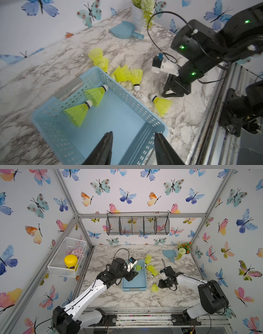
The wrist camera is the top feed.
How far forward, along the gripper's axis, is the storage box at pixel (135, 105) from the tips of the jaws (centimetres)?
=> Around 17.8 centimetres.
